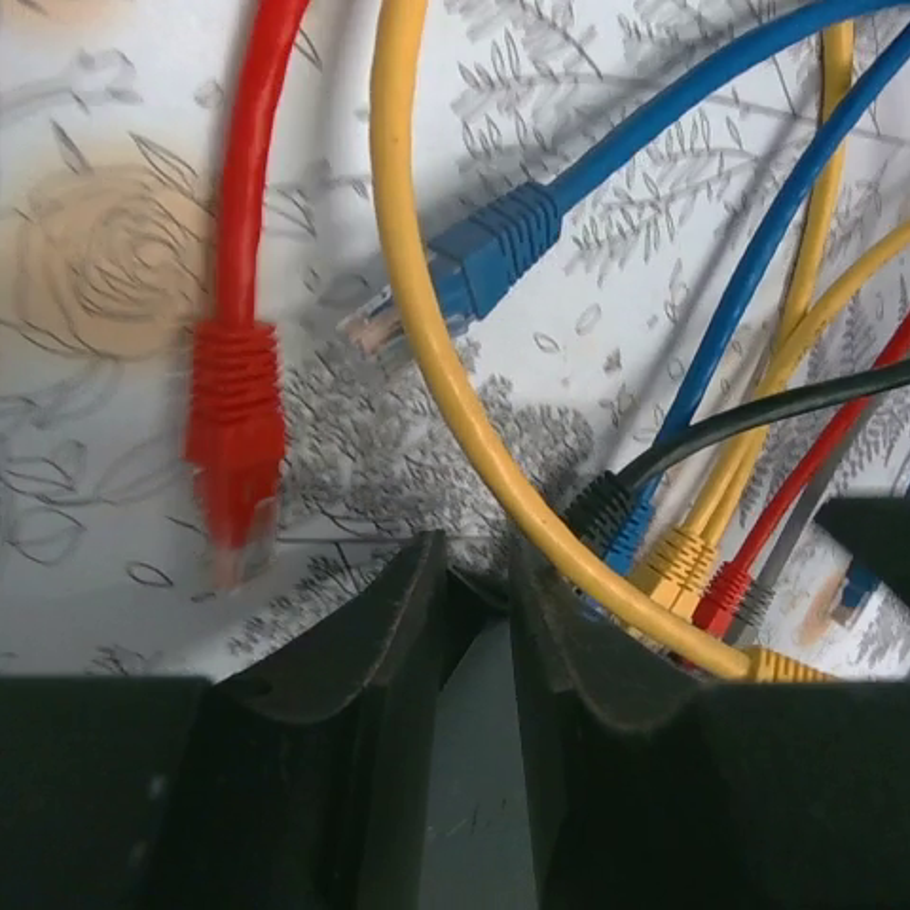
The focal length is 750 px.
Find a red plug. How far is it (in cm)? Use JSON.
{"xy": [237, 425], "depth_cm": 11.3}
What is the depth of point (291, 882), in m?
0.05
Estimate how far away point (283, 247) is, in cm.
11.3
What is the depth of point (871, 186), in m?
0.21
